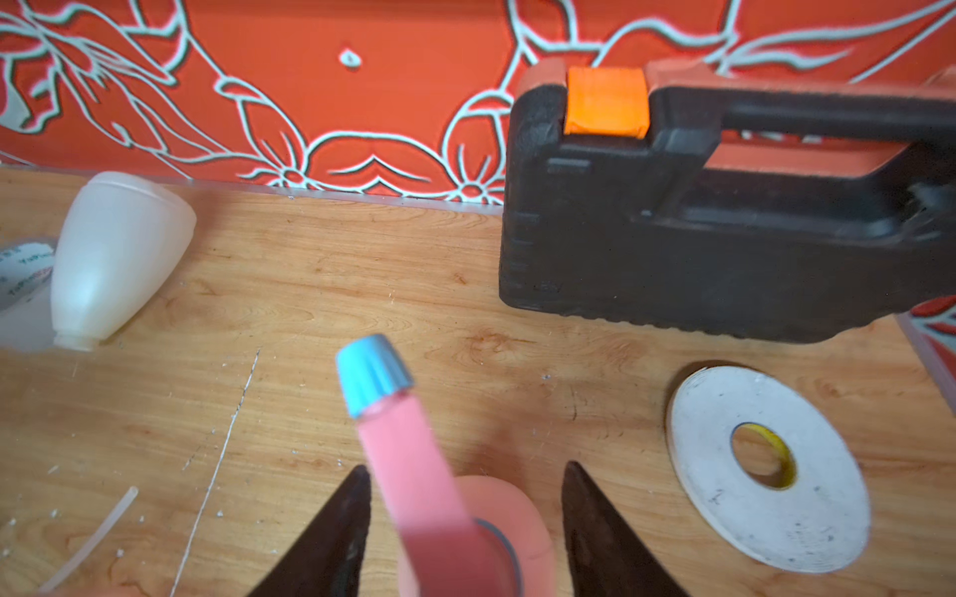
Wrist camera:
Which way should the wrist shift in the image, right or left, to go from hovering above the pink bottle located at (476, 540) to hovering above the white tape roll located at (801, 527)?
right
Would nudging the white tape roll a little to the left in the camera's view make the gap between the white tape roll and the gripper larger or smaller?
smaller
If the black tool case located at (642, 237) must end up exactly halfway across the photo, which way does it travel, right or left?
left
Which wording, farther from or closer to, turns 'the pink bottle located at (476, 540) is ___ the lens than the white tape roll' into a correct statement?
closer to
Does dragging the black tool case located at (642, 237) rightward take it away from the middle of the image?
yes
